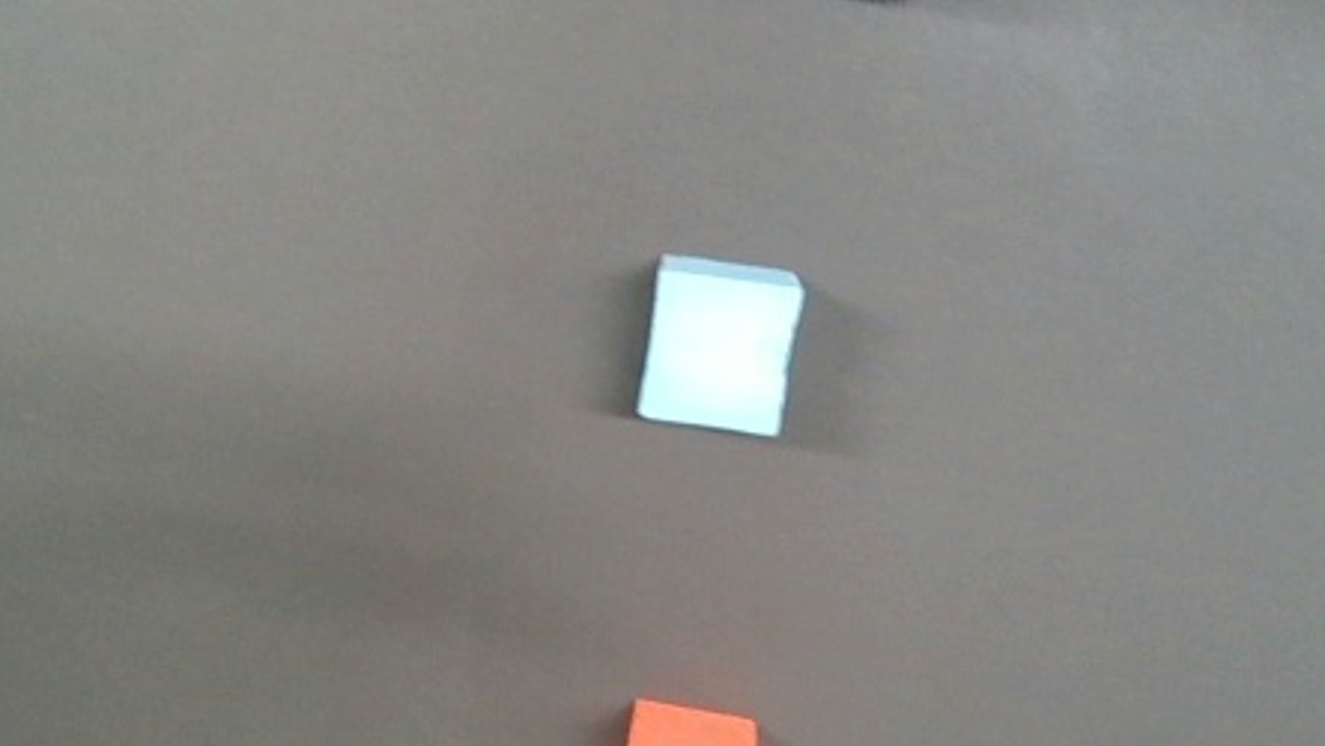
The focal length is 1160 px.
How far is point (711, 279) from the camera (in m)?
0.47
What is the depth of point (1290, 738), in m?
0.55
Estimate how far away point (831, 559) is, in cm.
55.6
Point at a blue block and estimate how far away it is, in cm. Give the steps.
Location: (726, 317)
Edges: (651, 335), (790, 355)
Apparent size = sqrt((790 - 651)^2 + (355 - 335)^2) = 140 px
Actual size: about 5.8 cm
Distance = focal length * actual size / apparent size = 1160 * 5.8 / 140 = 48.1 cm
